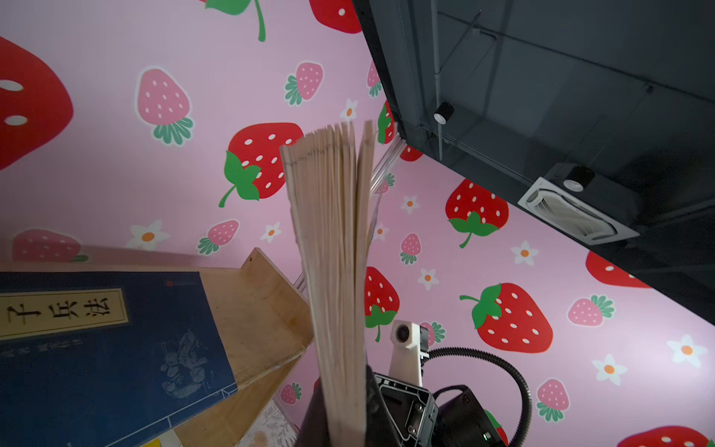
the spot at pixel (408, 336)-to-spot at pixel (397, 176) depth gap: 0.542 meters
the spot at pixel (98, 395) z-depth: 0.168 meters
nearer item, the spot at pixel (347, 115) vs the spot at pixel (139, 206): the spot at pixel (139, 206)
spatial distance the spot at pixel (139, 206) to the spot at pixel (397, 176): 0.707 meters
